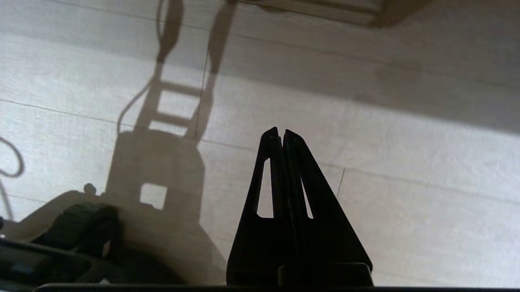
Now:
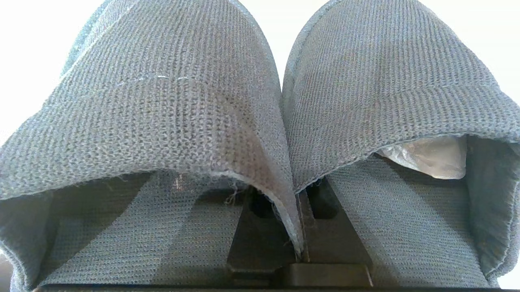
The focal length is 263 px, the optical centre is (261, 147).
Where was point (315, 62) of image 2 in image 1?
out of view
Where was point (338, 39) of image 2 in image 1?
out of view
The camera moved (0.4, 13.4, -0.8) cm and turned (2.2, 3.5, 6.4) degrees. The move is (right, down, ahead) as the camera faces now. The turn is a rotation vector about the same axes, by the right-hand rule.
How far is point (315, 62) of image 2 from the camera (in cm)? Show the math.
Match in image 1: out of view, so can't triangulate
Depth ≈ 12.2 cm
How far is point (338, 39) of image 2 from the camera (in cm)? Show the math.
Match in image 1: out of view, so can't triangulate
Depth ≈ 12.0 cm
